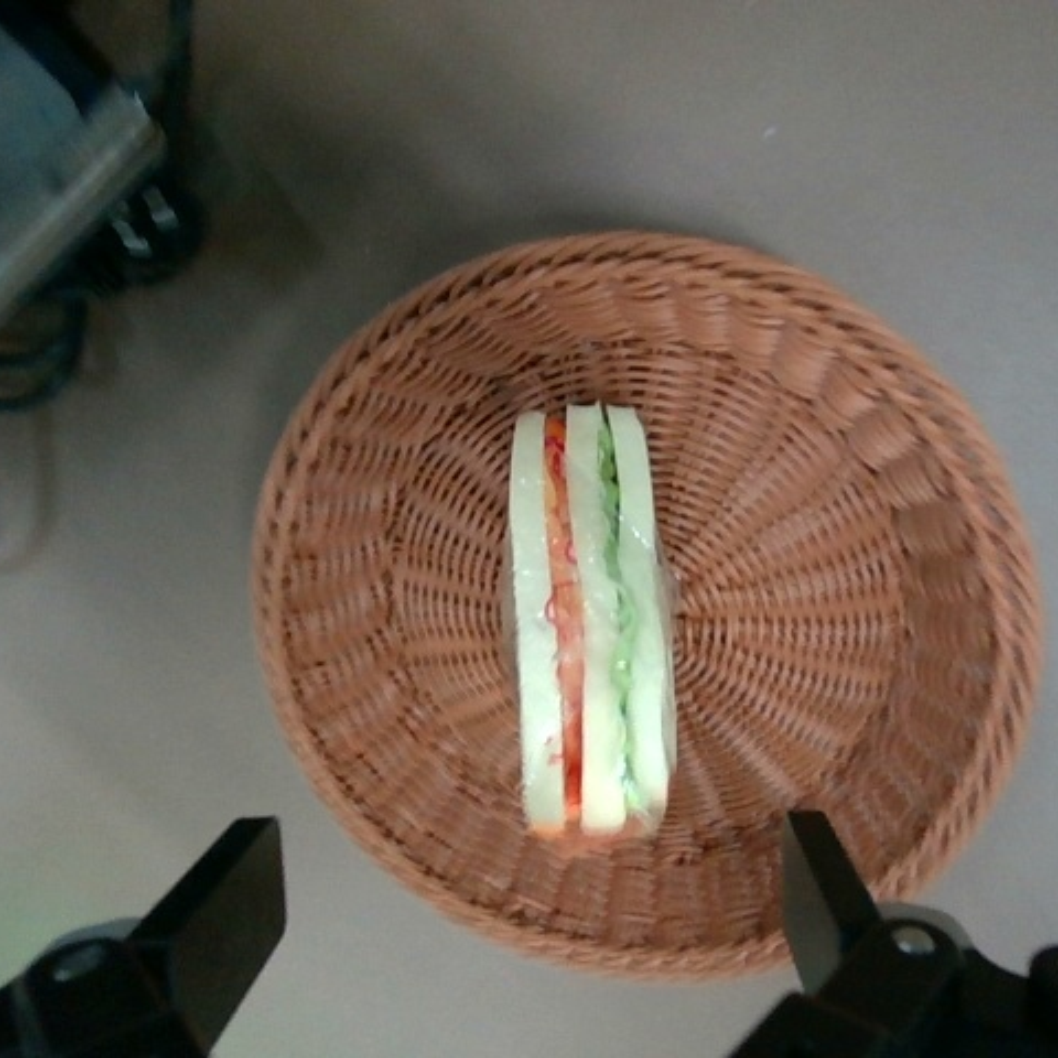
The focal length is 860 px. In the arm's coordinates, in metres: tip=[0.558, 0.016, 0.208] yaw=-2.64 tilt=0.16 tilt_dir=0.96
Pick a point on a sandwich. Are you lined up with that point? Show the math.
Sandwich: at (585, 651)
Going straight down, the gripper lands at: (666, 609)
Error right in the image ≈ -0.025 m
Error up in the image ≈ -0.010 m
Image right, in the arm's axes = (cos(yaw), sin(yaw)) = (cos(-2.64), sin(-2.64)) = (-0.877, -0.481)
Image up, in the arm's axes = (-sin(yaw), cos(yaw)) = (0.481, -0.877)
Move = error right * image right + error up * image up = -0.025 * (-0.877, -0.481) + (-0.010) * (0.481, -0.877) = (0.017, 0.021) m
Target = tip + move = (0.558, 0.016) + (0.017, 0.021) = (0.575, 0.037) m
Length of the move = sqrt(0.017^2 + 0.021^2) = 0.027 m
Lined up (within 0.02 m)? 0.027 >= 0.02, so no
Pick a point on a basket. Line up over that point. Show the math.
Basket: at (865, 444)
Going straight down, the gripper lands at: (666, 609)
Error right in the image ≈ 0.068 m
Error up in the image ≈ 0.047 m
Image right, in the arm's axes = (cos(yaw), sin(yaw)) = (cos(-2.64), sin(-2.64)) = (-0.877, -0.481)
Image up, in the arm's axes = (-sin(yaw), cos(yaw)) = (0.481, -0.877)
Move = error right * image right + error up * image up = 0.068 * (-0.877, -0.481) + 0.047 * (0.481, -0.877) = (-0.037, -0.074) m
Target = tip + move = (0.558, 0.016) + (-0.037, -0.074) = (0.521, -0.058) m
Length of the move = sqrt((-0.037)^2 + (-0.074)^2) = 0.083 m
Already lined up (within 0.02 m)? 0.083 >= 0.02, so no
